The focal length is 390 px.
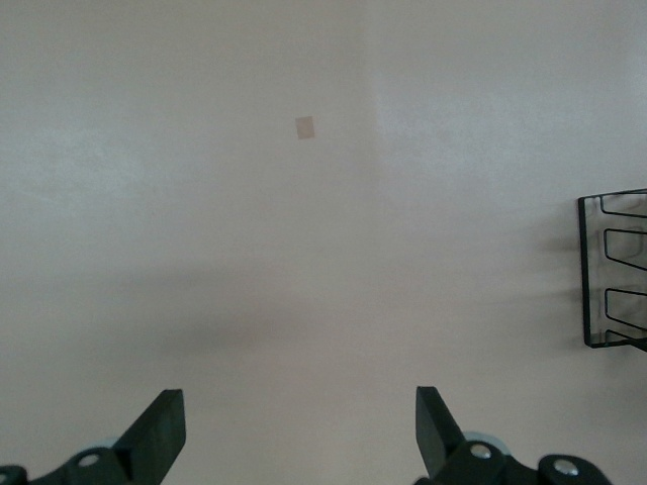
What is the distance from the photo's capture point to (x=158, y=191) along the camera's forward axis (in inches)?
22.22

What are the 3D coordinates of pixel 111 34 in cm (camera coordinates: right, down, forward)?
(-29.8, -29.4, 53.9)

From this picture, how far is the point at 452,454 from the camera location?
0.111 metres

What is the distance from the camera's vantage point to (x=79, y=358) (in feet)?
1.952

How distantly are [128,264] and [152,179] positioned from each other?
131 mm

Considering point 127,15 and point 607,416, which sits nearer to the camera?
point 127,15

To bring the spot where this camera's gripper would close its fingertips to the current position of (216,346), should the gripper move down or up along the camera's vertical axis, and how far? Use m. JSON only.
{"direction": "down", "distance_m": 0.088}

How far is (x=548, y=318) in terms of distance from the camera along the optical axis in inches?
22.99

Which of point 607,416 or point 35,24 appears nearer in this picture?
point 35,24

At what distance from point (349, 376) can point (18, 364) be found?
508 mm

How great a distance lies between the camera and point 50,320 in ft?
1.931

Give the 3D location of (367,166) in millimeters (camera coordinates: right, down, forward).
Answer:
(58, -115, 559)

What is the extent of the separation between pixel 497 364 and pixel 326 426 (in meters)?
0.281

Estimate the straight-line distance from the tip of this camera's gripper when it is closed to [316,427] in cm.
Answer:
49.3

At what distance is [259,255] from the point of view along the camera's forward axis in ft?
1.886

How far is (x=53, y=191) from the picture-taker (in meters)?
0.565

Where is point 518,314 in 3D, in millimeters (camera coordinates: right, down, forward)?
(287, 102, 584)

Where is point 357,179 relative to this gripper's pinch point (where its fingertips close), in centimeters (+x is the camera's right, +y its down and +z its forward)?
(5.4, -15.9, 39.7)

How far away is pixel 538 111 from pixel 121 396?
749 millimetres

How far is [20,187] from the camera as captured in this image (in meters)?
0.565

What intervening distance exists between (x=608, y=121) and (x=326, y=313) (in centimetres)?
48.7

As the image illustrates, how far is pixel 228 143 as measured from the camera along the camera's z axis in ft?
1.824

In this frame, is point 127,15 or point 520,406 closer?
point 127,15

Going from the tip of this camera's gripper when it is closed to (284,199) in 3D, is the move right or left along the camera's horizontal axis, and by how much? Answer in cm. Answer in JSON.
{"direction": "left", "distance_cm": 5.0}

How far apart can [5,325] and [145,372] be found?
0.221 metres
